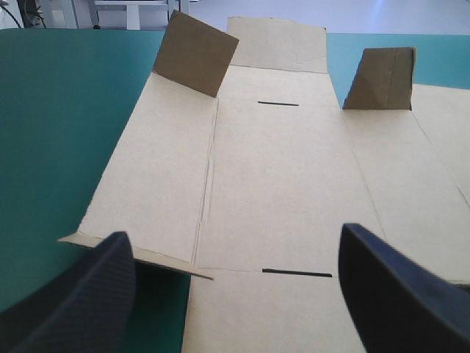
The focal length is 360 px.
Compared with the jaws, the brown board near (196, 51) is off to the left.
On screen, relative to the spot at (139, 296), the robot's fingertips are higher.
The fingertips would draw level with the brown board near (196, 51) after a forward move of 17in.
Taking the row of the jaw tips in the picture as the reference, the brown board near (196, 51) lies above it.
